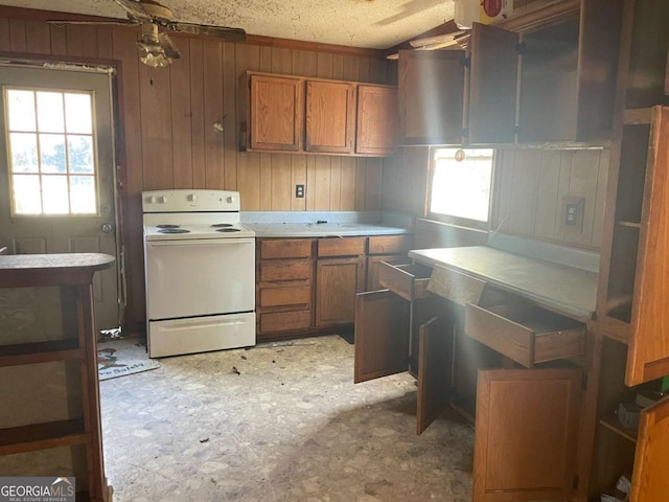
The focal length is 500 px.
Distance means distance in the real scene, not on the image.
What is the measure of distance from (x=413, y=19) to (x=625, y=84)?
212cm

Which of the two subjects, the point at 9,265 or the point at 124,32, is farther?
the point at 124,32

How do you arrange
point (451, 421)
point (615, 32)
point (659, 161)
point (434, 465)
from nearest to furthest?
point (659, 161)
point (615, 32)
point (434, 465)
point (451, 421)

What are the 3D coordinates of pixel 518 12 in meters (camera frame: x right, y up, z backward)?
(0.85, 1.10, -2.31)

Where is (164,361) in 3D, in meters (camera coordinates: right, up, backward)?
(-1.15, -0.75, -3.41)

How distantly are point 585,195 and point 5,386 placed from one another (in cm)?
260

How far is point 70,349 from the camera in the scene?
1.70 meters

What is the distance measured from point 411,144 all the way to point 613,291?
1613mm

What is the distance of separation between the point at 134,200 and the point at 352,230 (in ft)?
5.54

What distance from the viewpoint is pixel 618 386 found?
6.23ft

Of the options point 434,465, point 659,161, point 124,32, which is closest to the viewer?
point 659,161

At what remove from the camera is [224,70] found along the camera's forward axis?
12.9 ft

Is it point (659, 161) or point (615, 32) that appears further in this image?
point (615, 32)

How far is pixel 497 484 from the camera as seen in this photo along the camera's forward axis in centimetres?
195

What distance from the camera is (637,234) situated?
70.1 inches

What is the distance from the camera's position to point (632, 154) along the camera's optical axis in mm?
1728

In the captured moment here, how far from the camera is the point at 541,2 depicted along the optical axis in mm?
2428

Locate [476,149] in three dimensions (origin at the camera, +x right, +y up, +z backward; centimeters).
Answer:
(92, 67, -328)

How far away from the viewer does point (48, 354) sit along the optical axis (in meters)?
1.67

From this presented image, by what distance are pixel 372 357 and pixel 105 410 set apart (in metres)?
1.50

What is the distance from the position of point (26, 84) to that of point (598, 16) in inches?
138

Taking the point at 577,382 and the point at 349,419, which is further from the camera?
the point at 349,419

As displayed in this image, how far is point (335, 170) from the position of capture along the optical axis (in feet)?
14.4
